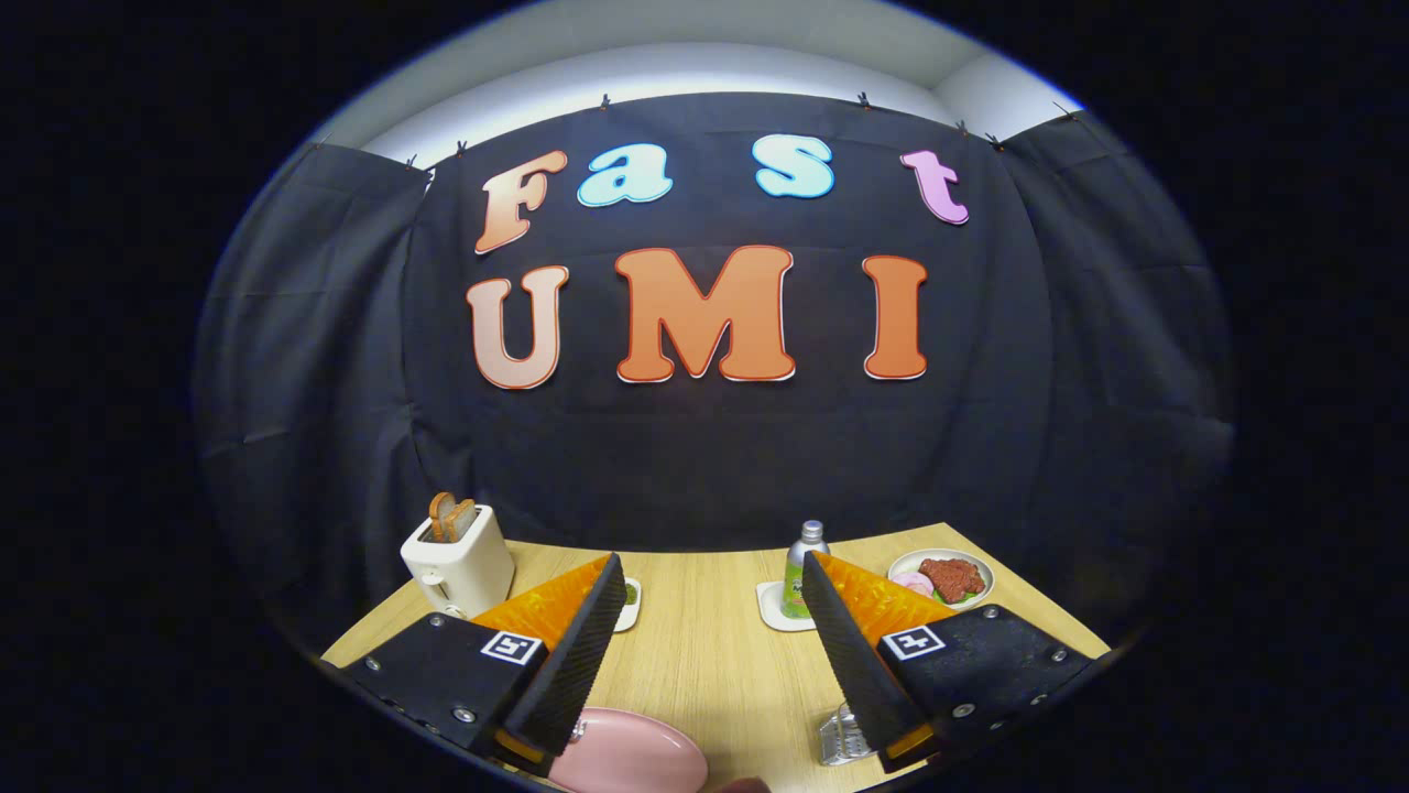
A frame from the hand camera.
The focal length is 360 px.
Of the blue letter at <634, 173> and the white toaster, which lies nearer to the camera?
The white toaster
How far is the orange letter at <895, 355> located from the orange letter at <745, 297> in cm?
~35.0 centimeters
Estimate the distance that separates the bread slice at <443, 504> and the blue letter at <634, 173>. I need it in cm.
~86.4 centimeters
